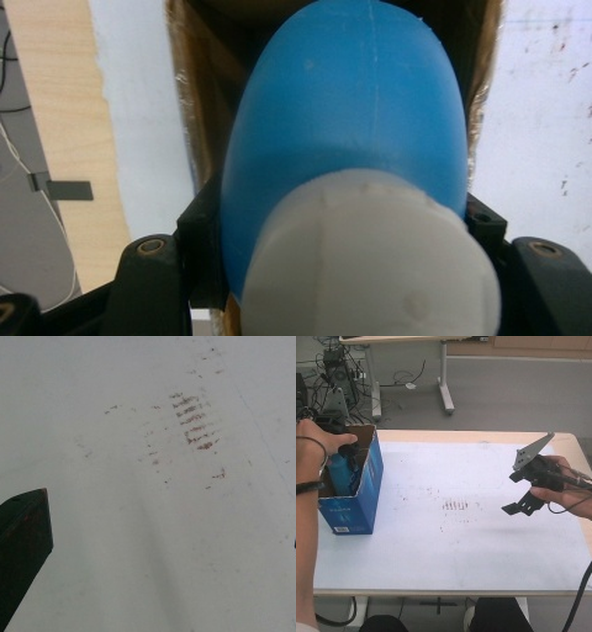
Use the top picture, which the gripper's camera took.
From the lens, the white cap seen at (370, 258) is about 0.06 meters away.
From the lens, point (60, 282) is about 1.13 meters away.
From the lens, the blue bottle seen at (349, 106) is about 0.07 meters away.
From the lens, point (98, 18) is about 0.25 meters away.
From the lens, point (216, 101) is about 0.12 meters away.
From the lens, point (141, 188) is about 0.29 meters away.
